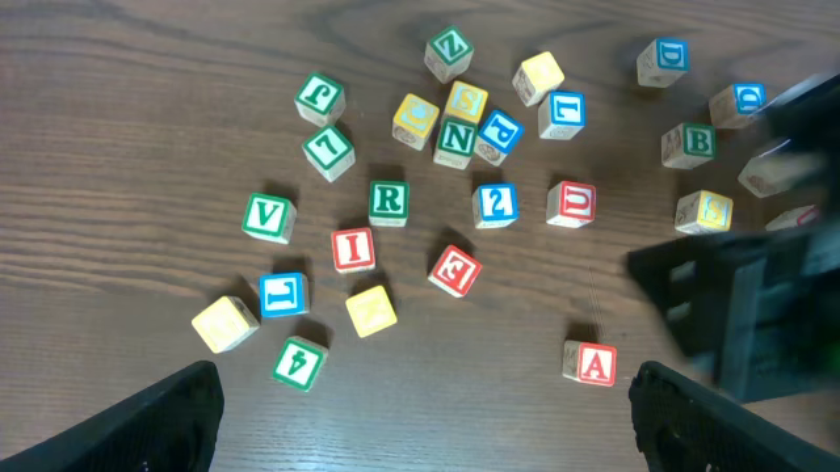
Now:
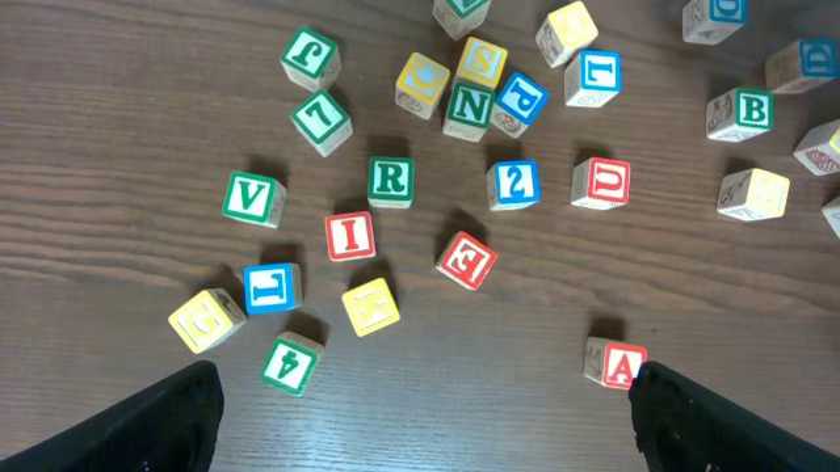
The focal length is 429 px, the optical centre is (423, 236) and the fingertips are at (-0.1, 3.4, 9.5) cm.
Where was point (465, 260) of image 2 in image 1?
[453, 269]
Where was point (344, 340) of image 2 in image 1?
[346, 343]
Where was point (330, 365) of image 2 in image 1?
[333, 367]
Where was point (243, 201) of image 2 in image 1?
[260, 218]
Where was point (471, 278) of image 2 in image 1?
[459, 285]
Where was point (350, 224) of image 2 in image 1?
[353, 238]
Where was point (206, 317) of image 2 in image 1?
[226, 321]
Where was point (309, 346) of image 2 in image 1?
[316, 347]
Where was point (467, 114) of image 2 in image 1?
[454, 145]
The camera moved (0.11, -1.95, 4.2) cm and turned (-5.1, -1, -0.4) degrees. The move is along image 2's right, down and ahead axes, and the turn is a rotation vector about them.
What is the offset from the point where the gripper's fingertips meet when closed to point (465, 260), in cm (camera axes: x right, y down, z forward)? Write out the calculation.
In image 1: (453, 269)
Lens distortion: small
Corrected for the turn = (453, 269) rotated by (5.1, 1, 0.4) degrees = (460, 231)
Disparity in y = 231 - 260 = -29 px
Pixels from centre = 231 - 236 = -5 px
Depth = (focal length × move down - pixels from centre × move ahead) / disparity = (429 × (-1.95) - (-5) × 4.2) / (-29) = (-836.55 - (-21)) / (-29) = -815.55 / (-29) = 28.1 cm
Right of the camera = (x - centre x) × depth / focal length = (465 - 423) × 28.1 / 429 = 2.8 cm
Down from the camera = (y - centre y) × depth / focal length = (260 - 236) × 28.1 / 429 = 1.6 cm
Offset = (right, down, depth) - fingertips = (2.8, 1.6, 28.1) - (-0.1, 3.4, 9.5) = (2.9, -1.8, 18.6) cm
Between the fingers? no
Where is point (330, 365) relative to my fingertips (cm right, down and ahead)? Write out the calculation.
In image 1: (333, 367)
Lens distortion: small
Corrected for the turn = (333, 367) rotated by (5.1, 1, 0.4) degrees = (342, 325)
Disparity in y = 325 - 365 = -40 px
Pixels from centre = 325 - 236 = 89 px
Depth = (focal length × move down - pixels from centre × move ahead) / disparity = (429 × (-1.95) - 89 × 4.2) / (-40) = (-836.55 - 373.8) / (-40) = -1210.35 / (-40) = 30.3 cm
Right of the camera = (x - centre x) × depth / focal length = (330 - 423) × 30.3 / 429 = -6.6 cm
Down from the camera = (y - centre y) × depth / focal length = (365 - 236) × 30.3 / 429 = 9.1 cm
Offset = (right, down, depth) - fingertips = (-6.6, 9.1, 30.3) - (-0.1, 3.4, 9.5) = (-6.5, 5.7, 20.8) cm
Between the fingers? no
